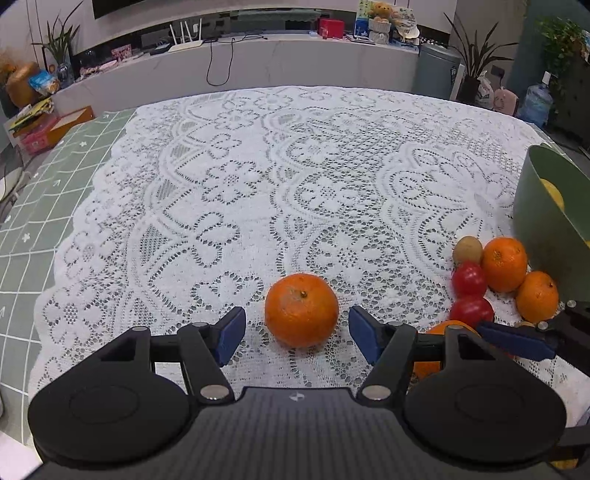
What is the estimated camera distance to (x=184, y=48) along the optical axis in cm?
114.5

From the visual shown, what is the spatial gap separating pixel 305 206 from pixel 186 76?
1525 millimetres

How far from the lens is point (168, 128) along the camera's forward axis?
13.13 inches

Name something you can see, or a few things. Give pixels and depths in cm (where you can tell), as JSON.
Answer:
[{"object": "lone orange", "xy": [301, 310], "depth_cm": 14.4}, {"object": "white lace cloth", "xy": [295, 177]}]

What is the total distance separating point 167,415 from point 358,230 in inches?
7.86

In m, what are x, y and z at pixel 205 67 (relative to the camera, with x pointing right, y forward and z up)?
(-0.510, 1.244, 1.003)

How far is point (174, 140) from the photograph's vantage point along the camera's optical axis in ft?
1.023

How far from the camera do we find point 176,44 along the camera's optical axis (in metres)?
1.219

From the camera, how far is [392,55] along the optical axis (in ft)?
4.203

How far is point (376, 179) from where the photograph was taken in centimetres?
26.8

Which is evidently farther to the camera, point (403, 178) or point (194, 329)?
point (403, 178)

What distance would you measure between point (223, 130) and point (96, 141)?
0.227 metres

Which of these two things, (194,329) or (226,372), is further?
(226,372)

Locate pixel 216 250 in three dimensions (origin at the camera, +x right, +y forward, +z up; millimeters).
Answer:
(-62, 208, -3)

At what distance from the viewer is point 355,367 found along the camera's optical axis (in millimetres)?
156

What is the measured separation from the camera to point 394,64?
132.6 centimetres

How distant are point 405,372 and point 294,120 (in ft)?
1.113

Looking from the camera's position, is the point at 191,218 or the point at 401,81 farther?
the point at 401,81
